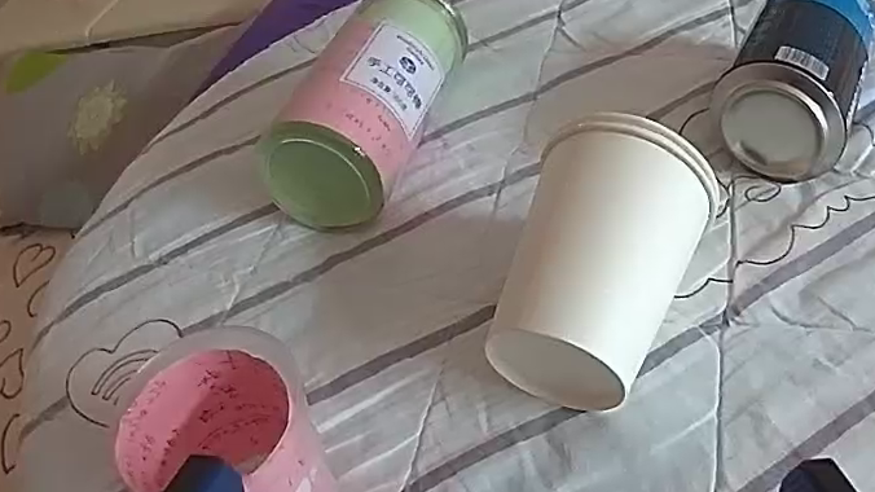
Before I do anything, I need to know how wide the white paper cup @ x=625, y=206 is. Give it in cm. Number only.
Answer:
5.9
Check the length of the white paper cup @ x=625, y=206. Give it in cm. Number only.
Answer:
10.9
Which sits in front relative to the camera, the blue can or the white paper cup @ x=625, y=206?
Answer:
white paper cup
